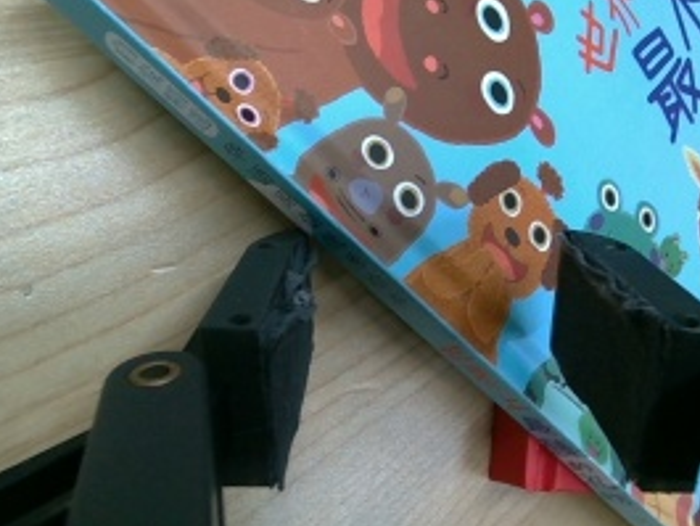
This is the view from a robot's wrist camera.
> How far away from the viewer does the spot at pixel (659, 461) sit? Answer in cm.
7.2 cm
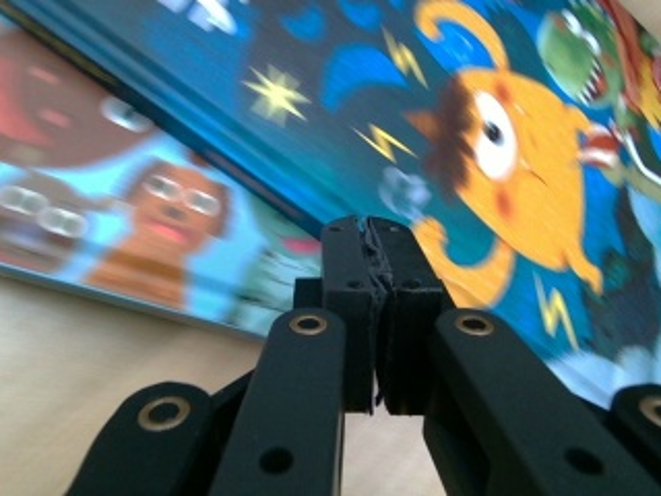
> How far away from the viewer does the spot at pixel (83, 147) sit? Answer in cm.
10.8 cm
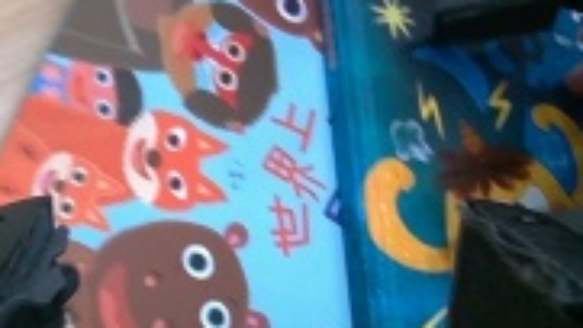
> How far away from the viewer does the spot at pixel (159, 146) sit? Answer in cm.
19.7 cm
